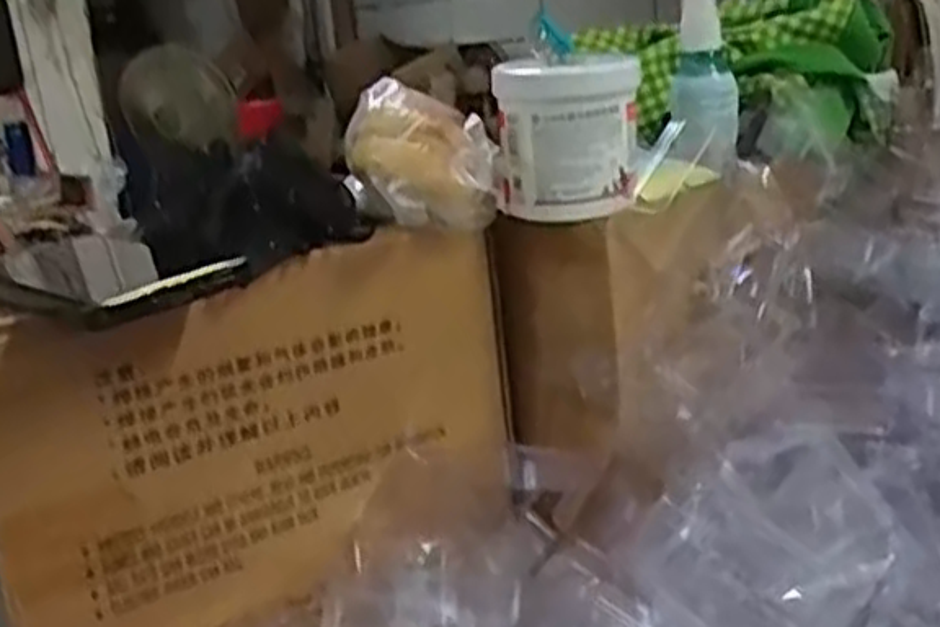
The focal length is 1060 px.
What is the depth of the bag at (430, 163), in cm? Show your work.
Edge pixels: (344, 148), (497, 148)
Real size ≈ 8.0 cm
Size in the image = 497 - 344 = 153 px
Depth = focal length × real size / size in the image = 1060 × 8.0 / 153 = 55.4 cm
